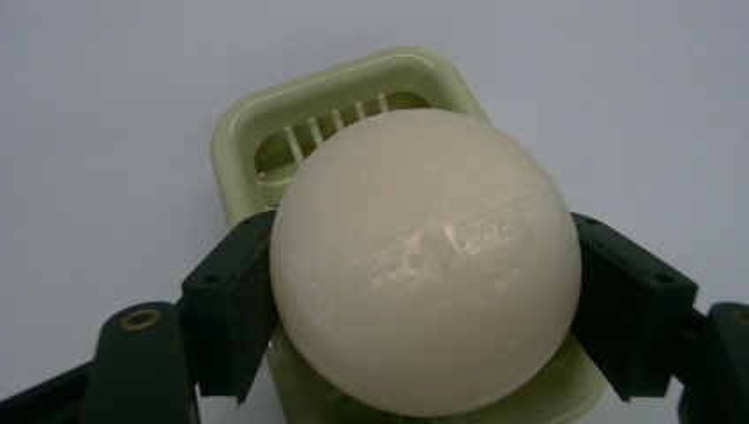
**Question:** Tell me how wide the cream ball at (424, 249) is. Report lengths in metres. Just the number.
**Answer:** 0.058

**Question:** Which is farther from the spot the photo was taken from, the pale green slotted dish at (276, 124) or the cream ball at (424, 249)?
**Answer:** pale green slotted dish

